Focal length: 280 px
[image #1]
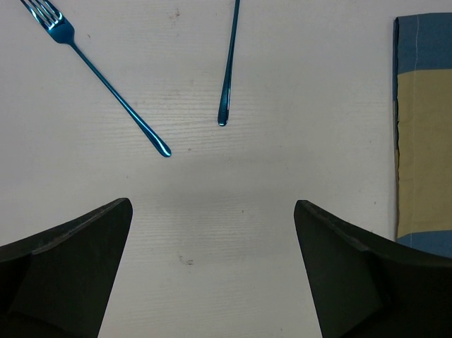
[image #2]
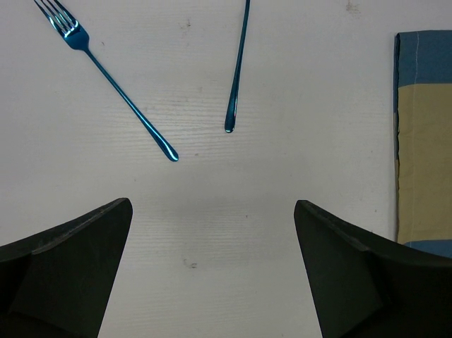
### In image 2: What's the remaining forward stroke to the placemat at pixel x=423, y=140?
16.2 centimetres.

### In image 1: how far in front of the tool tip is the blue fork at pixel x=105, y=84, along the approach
17.4 centimetres.

